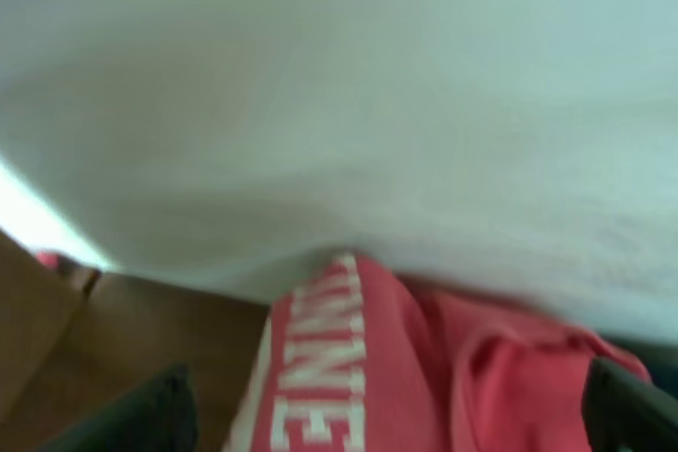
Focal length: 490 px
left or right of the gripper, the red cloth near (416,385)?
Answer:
right
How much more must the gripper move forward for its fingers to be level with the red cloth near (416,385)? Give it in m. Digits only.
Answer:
0.105
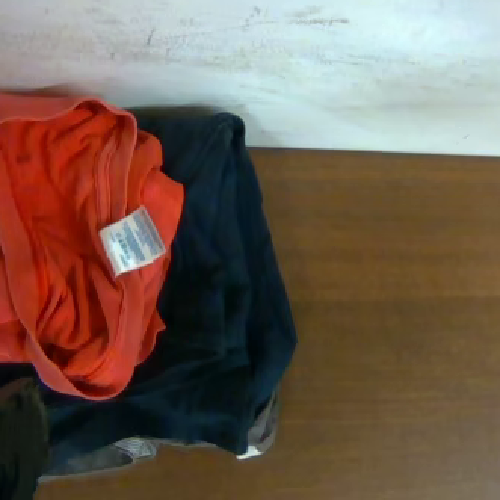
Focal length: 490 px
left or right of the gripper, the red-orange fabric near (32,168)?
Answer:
left
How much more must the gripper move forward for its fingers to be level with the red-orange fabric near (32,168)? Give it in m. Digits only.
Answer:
0.232
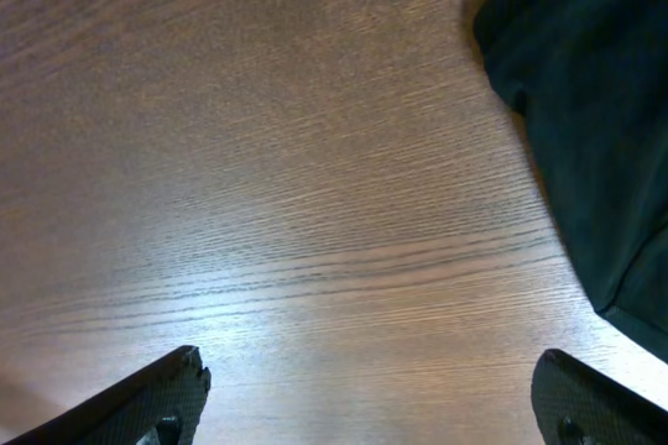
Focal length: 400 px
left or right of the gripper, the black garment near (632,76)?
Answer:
right
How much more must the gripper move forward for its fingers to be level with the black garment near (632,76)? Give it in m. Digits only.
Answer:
0.090
